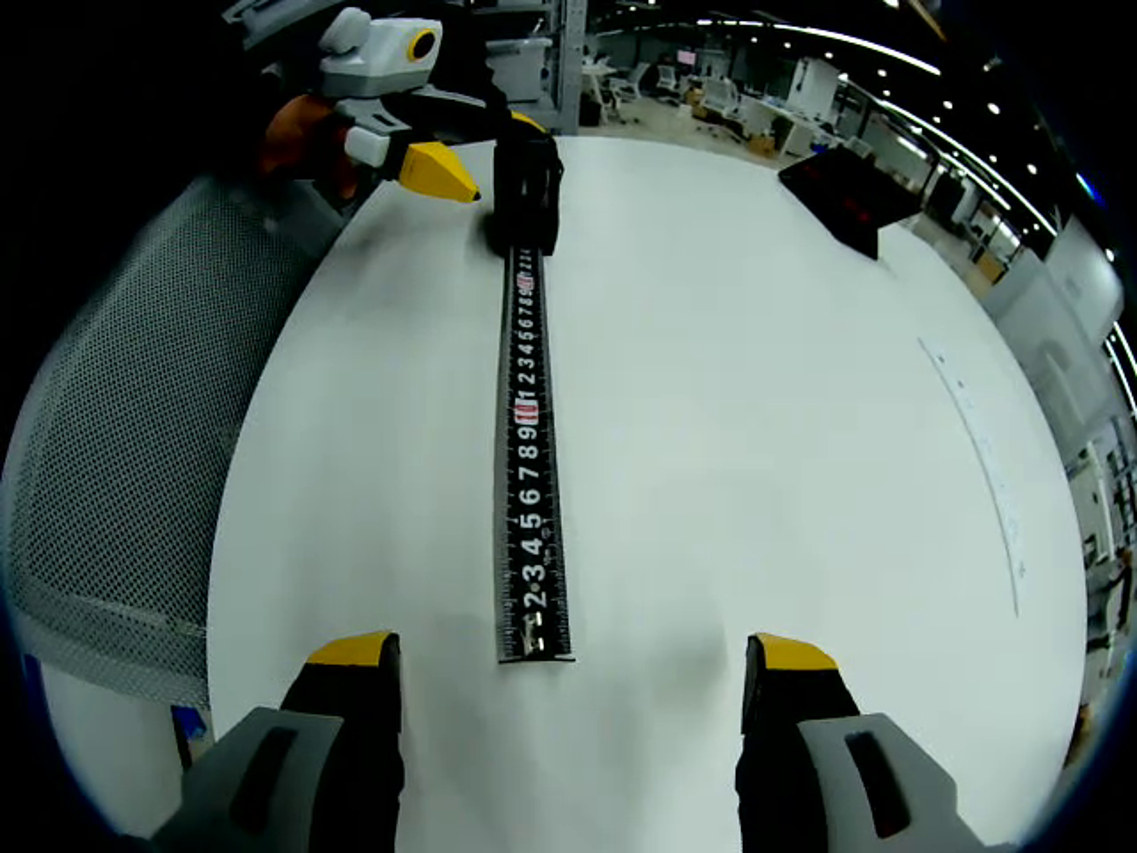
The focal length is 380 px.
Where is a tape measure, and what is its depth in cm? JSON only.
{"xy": [530, 542], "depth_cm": 14.0}
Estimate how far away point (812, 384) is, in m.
0.194
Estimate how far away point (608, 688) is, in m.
0.123
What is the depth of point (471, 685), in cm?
12.0
